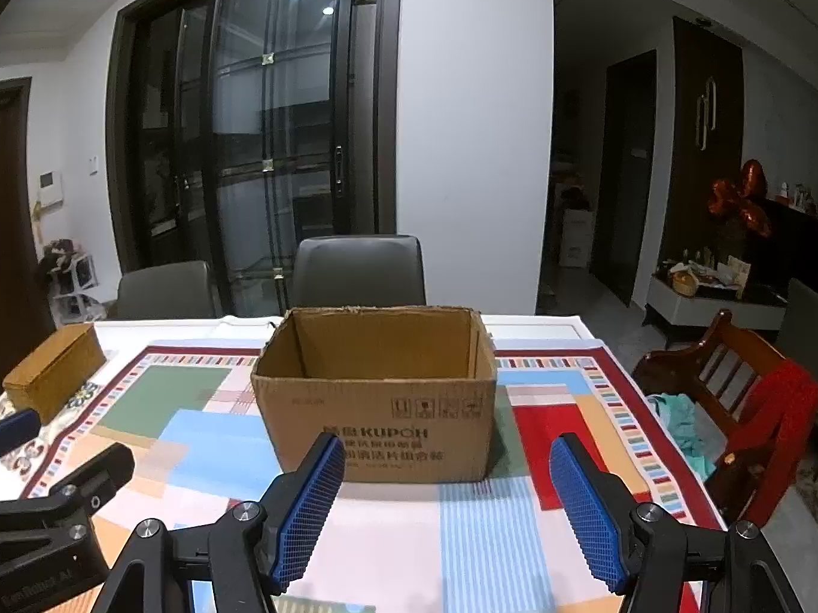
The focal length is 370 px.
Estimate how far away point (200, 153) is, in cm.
126.9
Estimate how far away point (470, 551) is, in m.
0.31
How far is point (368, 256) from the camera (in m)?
0.98
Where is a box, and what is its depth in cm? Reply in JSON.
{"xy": [400, 383], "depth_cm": 30.9}
